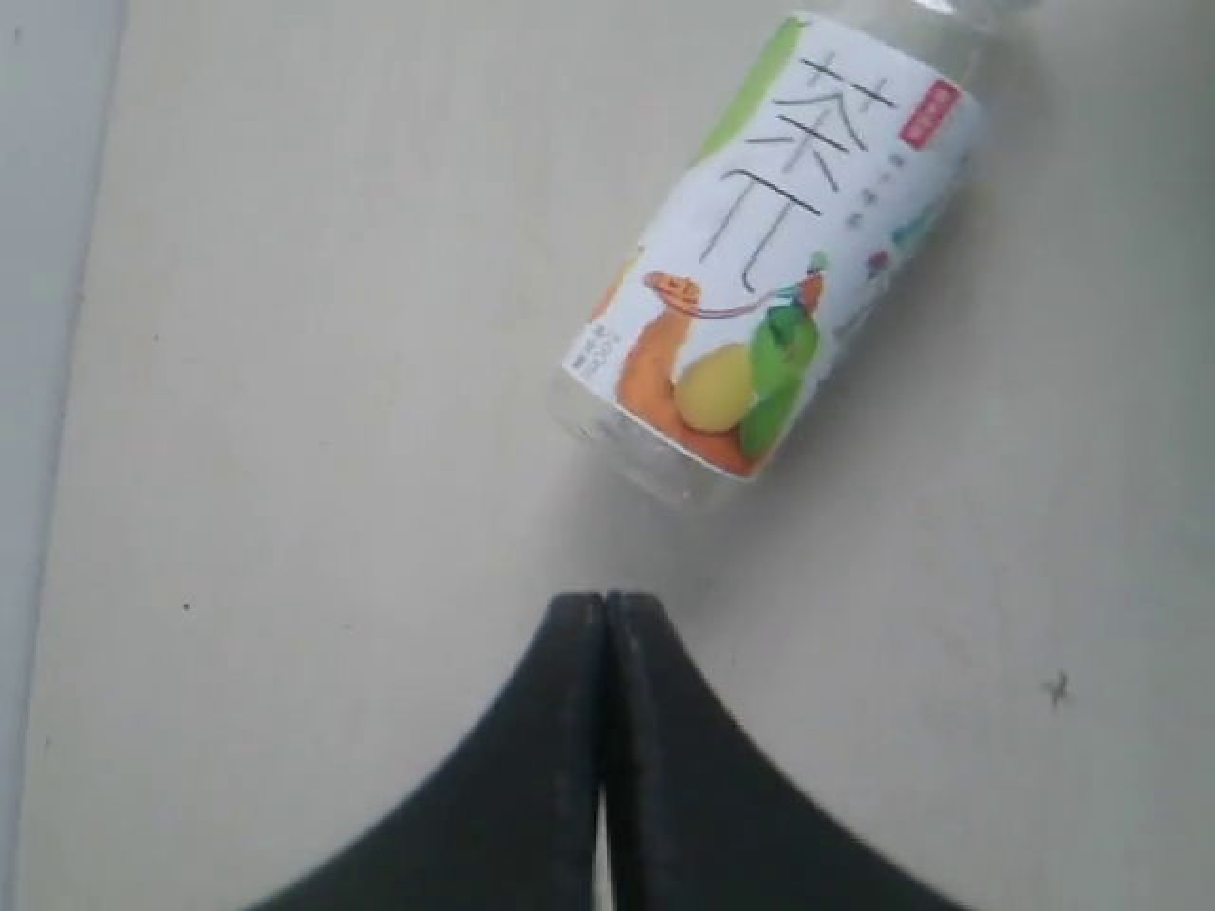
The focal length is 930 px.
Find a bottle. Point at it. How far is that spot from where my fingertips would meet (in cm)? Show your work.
Where the fingertips would meet: at (617, 662), depth ~ 12.0 cm
Bottle: at (838, 152), depth ~ 22.7 cm
Forward = object depth - fingertip depth = 22.7 - 12.0 = 10.7 cm
Right of the fingertips ~ 5.5 cm
Down from the fingertips ~ -9.5 cm
Straight-line distance = sqrt(forward**2 + right**2 + down**2) = sqrt(10.7**2 + 5.5**2 + (-9.5)**2) = 15.3 cm
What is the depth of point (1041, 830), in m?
0.259
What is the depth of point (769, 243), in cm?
23.0
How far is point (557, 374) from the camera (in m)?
0.254
